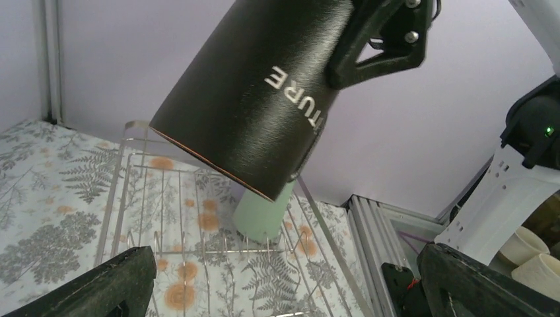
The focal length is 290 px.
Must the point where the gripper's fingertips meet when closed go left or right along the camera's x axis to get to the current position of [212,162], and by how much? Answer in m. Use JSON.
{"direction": "left", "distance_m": 0.033}

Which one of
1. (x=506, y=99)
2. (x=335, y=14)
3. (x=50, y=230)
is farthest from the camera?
(x=506, y=99)

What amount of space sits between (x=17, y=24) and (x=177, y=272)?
483mm

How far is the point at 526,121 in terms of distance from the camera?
330 mm

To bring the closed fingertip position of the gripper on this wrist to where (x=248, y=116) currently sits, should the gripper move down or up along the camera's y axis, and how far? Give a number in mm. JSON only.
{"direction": "up", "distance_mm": 53}

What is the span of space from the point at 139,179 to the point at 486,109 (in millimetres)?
760

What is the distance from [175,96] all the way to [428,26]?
0.500ft

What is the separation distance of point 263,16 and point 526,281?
2.865ft

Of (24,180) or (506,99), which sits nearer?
(24,180)

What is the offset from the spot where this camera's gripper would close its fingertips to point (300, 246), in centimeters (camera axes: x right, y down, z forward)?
(3.5, 13.7, 45.7)

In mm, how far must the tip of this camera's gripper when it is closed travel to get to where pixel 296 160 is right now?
69

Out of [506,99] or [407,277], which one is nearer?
[407,277]

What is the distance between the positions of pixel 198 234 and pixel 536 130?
0.49 meters

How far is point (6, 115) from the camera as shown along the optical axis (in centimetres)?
50.7

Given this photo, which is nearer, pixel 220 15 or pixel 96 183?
pixel 96 183

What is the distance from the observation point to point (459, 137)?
2.245 ft

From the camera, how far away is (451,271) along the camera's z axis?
7.7 centimetres

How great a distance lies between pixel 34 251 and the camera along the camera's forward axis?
37.3 cm

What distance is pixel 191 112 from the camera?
0.13 metres

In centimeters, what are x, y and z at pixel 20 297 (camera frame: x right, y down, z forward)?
(-30.2, 16.2, 33.0)

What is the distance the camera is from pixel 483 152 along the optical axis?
710mm

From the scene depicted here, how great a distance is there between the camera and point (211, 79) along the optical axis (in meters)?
0.14

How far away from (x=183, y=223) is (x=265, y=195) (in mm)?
398

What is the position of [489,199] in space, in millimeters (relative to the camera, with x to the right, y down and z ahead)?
(268, 53, 364)

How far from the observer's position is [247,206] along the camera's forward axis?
473 millimetres

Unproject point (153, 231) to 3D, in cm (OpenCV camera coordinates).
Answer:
(-20.7, 11.9, 46.1)

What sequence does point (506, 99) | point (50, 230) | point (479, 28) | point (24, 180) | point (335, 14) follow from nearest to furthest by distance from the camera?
point (335, 14)
point (50, 230)
point (24, 180)
point (479, 28)
point (506, 99)
